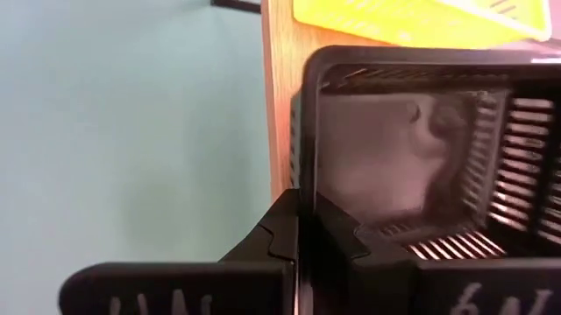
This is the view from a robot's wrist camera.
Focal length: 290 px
Q1. Determine whether the surface at (94, 262) is located at a distance greater than 40 centimetres from the camera. Reply YES or NO.
A1. NO

Q2. Need to know how much deeper the surface at (193, 115) is than the surface at (84, 222).
A2. 4.4 centimetres

Q3. the depth at the surface at (111, 261)?
A3. 23.0 centimetres

Q4. how far between the surface at (84, 222) and the surface at (73, 212)
A4. 1.2 centimetres

